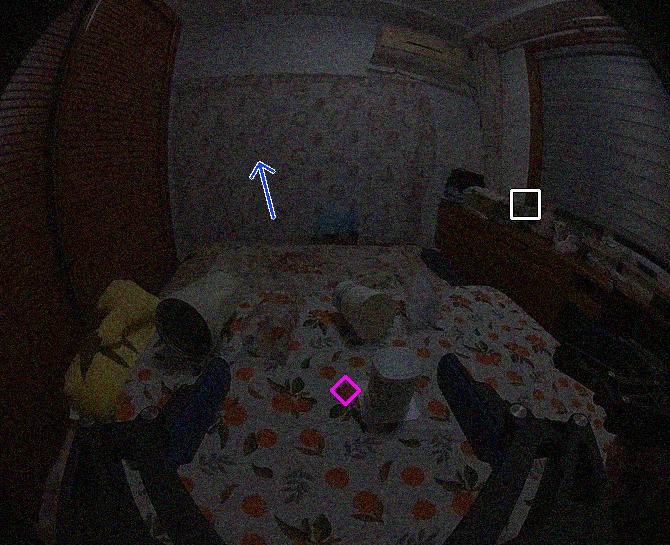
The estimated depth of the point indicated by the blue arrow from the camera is 1.91 metres.
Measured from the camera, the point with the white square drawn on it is 1.58 metres away.
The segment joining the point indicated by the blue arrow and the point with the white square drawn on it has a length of 2.23 metres.
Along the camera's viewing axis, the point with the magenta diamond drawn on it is 0.28 metres out.
